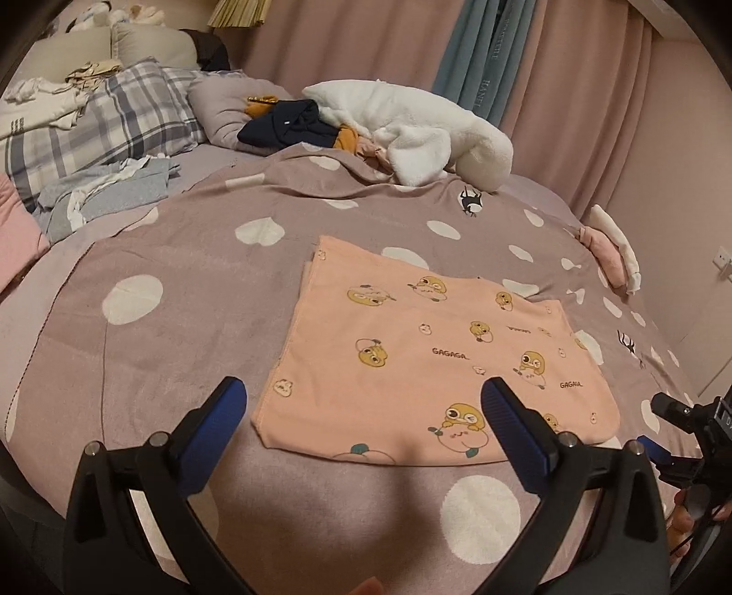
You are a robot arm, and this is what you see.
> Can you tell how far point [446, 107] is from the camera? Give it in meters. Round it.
0.55 meters
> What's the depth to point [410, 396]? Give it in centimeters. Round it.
19 centimeters
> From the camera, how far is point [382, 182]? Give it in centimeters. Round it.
57 centimeters
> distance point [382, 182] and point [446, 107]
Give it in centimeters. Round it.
27 centimeters
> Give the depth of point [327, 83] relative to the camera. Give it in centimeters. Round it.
61 centimeters
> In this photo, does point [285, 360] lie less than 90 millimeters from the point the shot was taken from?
no
